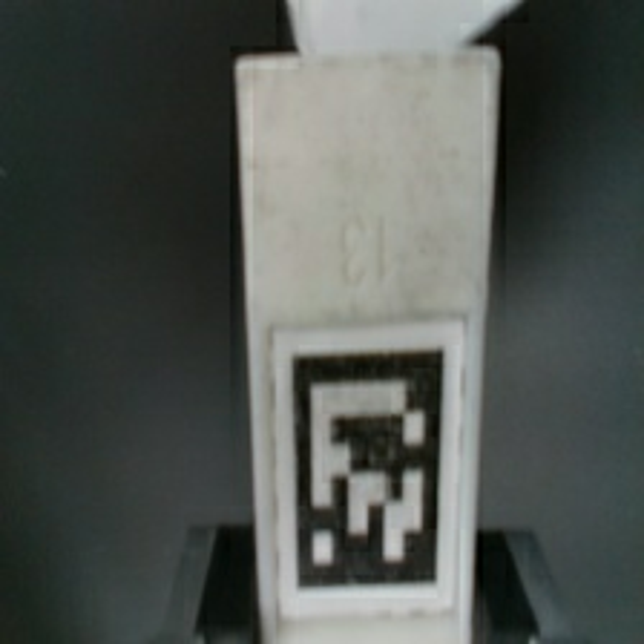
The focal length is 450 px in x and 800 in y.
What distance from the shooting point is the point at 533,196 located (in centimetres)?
11.1

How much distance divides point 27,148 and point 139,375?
0.039 meters

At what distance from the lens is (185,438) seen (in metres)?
0.122

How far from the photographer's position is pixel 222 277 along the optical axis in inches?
4.47

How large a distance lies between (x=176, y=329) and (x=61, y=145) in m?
0.035

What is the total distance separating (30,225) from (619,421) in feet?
0.504

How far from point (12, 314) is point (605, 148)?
147mm

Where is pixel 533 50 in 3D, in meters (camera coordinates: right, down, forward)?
(0.047, -0.034, 0.104)

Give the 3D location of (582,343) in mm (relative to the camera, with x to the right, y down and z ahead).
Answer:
(66, 4, 118)

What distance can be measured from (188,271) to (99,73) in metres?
0.032

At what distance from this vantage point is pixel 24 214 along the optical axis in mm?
110

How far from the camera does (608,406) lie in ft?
0.399

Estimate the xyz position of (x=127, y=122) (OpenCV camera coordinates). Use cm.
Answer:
(-4.6, -2.6, 10.6)

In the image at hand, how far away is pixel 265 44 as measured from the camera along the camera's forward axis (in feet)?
0.339

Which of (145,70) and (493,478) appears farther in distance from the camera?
(493,478)

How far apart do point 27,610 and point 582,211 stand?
0.163 metres

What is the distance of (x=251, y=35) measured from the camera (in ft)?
0.338

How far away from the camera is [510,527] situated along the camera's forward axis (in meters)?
0.129

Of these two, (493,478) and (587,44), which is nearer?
(587,44)

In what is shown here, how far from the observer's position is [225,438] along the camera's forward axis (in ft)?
0.400
